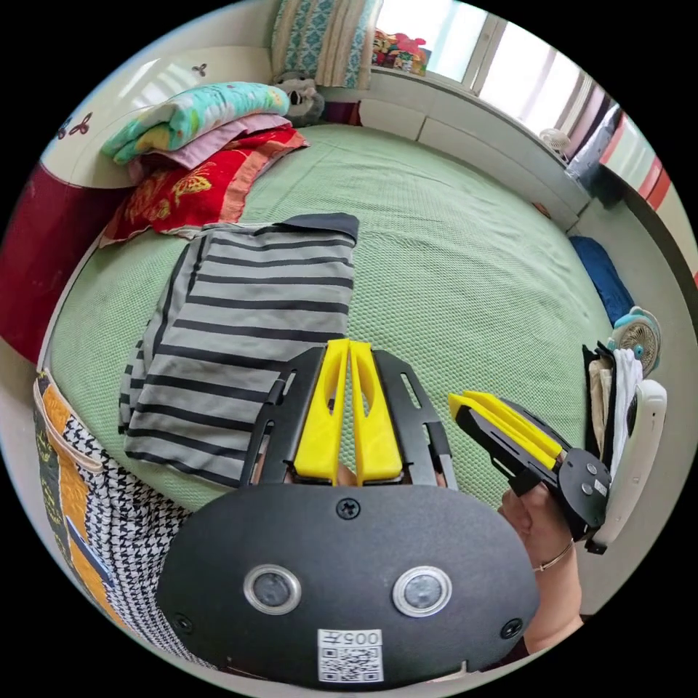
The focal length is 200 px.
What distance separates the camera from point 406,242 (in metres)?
0.337

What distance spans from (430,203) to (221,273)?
51.2 cm

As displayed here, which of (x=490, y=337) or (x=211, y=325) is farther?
(x=490, y=337)

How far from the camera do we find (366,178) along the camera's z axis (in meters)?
0.440

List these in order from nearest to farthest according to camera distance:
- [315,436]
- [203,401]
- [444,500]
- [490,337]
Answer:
[444,500] < [315,436] < [203,401] < [490,337]

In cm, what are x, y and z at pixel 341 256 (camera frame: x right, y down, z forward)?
(-1.4, -13.0, 25.4)

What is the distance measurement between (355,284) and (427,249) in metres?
0.175

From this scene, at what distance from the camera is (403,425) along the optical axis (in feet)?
0.249

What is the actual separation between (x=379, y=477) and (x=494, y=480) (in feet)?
0.951

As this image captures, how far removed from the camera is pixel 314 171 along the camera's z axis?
427 millimetres

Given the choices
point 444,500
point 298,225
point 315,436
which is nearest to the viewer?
point 444,500

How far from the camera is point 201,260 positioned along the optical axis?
0.767ft

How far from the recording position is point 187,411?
0.586 ft

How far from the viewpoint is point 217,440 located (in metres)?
0.186

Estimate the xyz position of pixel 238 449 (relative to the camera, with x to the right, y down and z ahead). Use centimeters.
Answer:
(-12.5, 10.6, 19.2)

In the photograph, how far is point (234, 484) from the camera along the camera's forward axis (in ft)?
0.589

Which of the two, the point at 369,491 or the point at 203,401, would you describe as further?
the point at 203,401

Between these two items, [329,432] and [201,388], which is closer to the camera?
[329,432]

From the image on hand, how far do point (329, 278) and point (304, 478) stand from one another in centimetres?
22.3

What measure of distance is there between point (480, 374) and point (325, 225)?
1.045 ft

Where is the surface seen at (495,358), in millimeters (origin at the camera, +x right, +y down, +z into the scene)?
(236, 7, 287)

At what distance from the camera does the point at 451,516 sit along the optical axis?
43 millimetres

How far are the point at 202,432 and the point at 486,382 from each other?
1.258 ft
